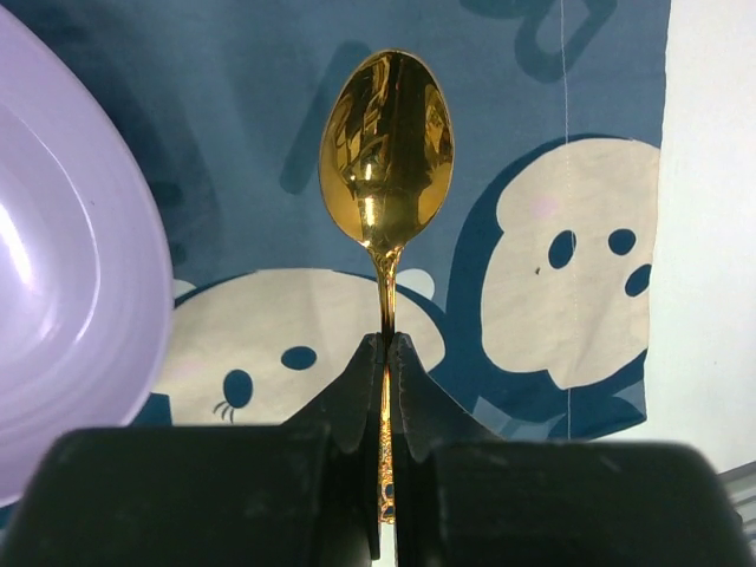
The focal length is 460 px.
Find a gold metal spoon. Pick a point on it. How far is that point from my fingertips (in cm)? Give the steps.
Where the fingertips would meet: pixel (387, 343), depth ≈ 14.9 cm
Gold metal spoon: pixel (386, 147), depth ≈ 11.1 cm
Forward = object depth − fingertip depth = 11.1 − 14.9 = -3.8 cm
Right of the fingertips ≈ 0.0 cm
Down from the fingertips ≈ -5.2 cm
Total distance = √(forward² + right² + down²) = √((-3.8)² + 0.0² + (-5.2)²) = 6.4 cm
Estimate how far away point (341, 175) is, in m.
0.115
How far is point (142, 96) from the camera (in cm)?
15.7
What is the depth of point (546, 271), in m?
0.227
